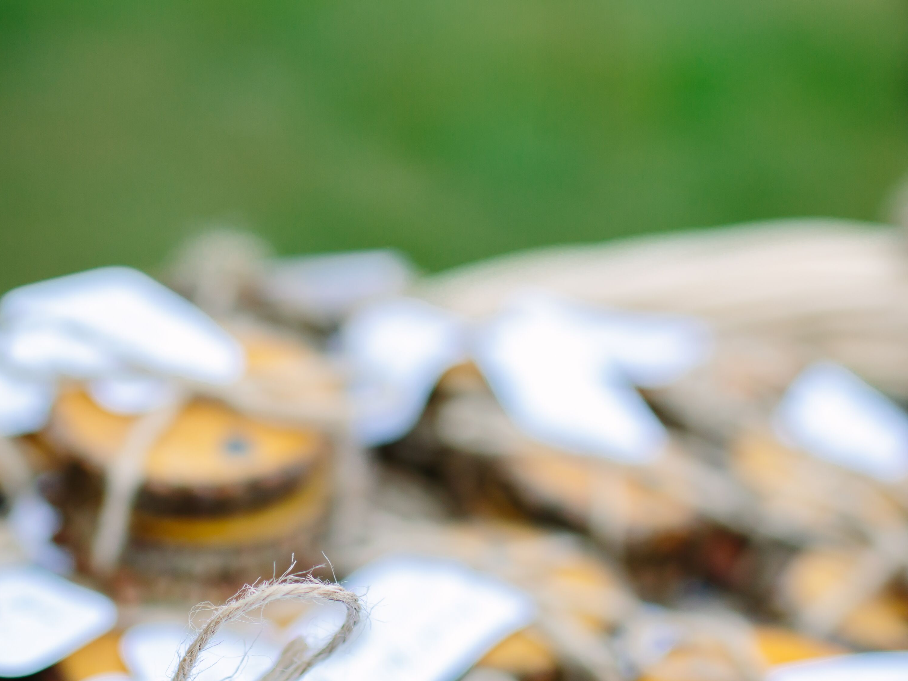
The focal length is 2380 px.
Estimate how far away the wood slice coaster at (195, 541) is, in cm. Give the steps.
Edges: (59, 536), (323, 530)
Actual size ≈ 6.7 cm
Size in the image = √((323 - 59)² + (536 - 530)²) = 264 px
Distance = focal length × actual size / size in the image = 2380 × 6.7 / 264 = 60.4 cm
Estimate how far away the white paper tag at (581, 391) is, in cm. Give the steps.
Edges: (495, 317), (641, 462)
Actual size ≈ 6.2 cm
Size in the image = √((641 - 495)² + (462 - 317)²) = 206 px
Distance = focal length × actual size / size in the image = 2380 × 6.2 / 206 = 71.6 cm
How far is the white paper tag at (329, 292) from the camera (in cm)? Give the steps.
Edges: (261, 290), (414, 275)
Actual size ≈ 5.6 cm
Size in the image = √((414 - 261)² + (290 - 275)²) = 154 px
Distance = focal length × actual size / size in the image = 2380 × 5.6 / 154 = 86.5 cm
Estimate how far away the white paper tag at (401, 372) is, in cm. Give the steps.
Edges: (392, 297), (392, 441)
Actual size ≈ 4.4 cm
Size in the image = 441 - 297 = 144 px
Distance = focal length × actual size / size in the image = 2380 × 4.4 / 144 = 72.7 cm
